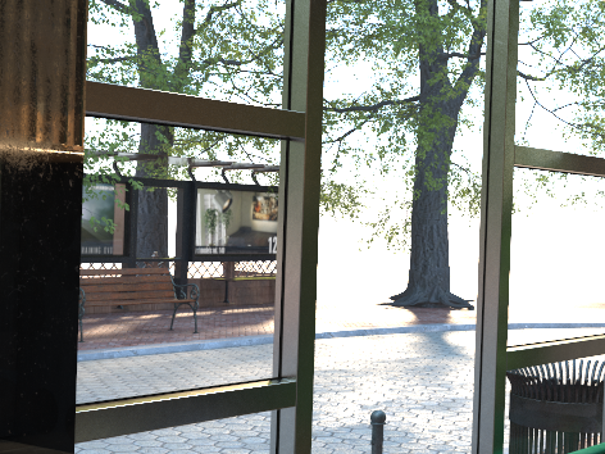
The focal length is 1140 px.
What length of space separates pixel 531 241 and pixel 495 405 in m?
0.62

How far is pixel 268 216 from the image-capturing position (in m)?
3.01

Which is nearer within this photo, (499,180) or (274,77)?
(274,77)

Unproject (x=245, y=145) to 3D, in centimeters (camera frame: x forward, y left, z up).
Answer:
(294, 14, 20)

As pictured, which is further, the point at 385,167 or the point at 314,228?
the point at 385,167

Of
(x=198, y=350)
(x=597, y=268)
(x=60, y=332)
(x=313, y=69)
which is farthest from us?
(x=597, y=268)

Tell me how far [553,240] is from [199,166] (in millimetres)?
1730

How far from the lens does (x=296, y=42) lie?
304 cm

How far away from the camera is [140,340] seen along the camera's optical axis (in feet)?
8.92

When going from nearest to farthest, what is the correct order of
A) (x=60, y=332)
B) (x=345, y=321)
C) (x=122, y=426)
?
(x=60, y=332) < (x=122, y=426) < (x=345, y=321)

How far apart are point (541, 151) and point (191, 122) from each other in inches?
63.0

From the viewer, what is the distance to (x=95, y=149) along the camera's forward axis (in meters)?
2.61

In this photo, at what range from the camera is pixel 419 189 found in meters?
3.49

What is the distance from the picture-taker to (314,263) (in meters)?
3.06

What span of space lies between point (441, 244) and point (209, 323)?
0.98 m

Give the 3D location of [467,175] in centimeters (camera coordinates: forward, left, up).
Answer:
(368, -53, 17)

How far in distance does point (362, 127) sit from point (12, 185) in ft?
4.87

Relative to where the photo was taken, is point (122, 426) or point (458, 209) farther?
point (458, 209)

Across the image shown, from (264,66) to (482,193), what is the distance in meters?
1.07

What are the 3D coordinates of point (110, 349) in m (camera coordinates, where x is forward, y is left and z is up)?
(2.66, 0.42, -0.27)

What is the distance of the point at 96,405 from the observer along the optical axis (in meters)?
2.61

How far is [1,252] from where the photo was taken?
1.94 m

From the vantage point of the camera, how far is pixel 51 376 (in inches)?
79.3
